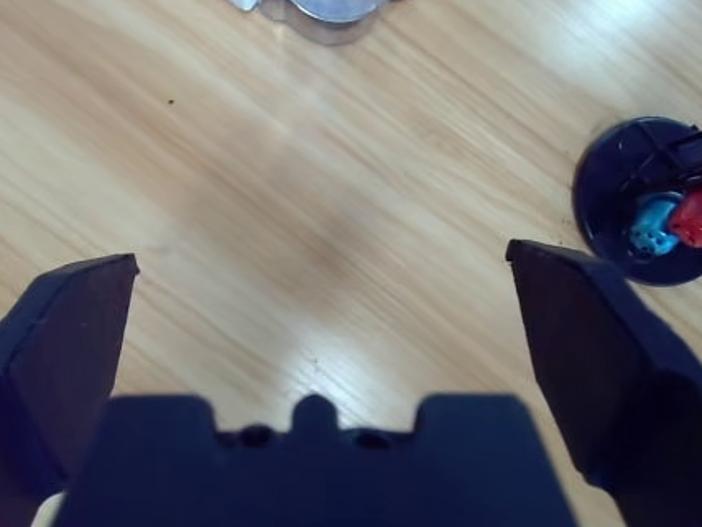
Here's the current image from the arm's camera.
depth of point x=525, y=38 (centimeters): 34
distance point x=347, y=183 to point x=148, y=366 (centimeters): 16
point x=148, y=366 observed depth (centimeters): 28
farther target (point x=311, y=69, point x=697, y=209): point x=311, y=69
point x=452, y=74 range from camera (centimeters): 33
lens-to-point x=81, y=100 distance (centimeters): 29
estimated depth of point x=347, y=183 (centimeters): 31
